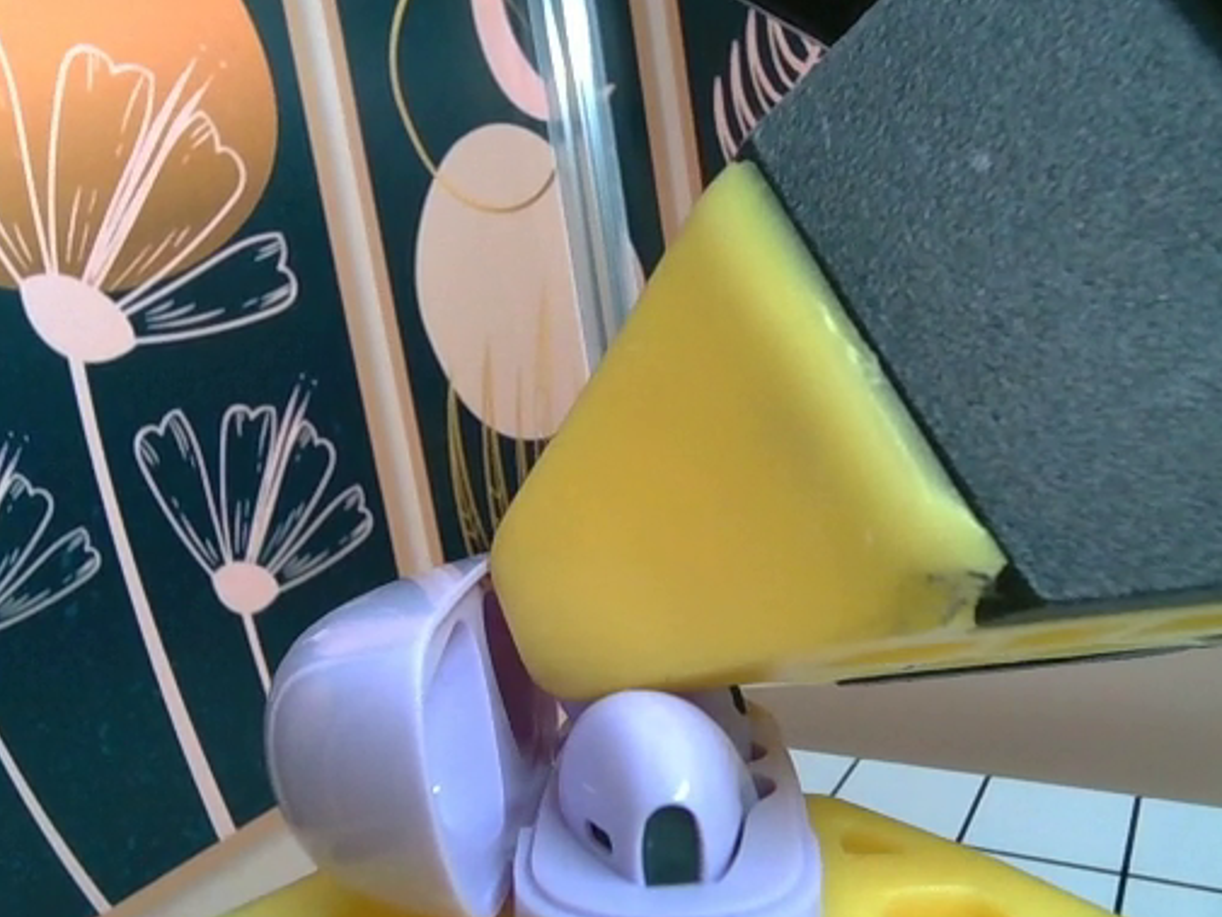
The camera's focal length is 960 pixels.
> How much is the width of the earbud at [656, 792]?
Around 0.014 m
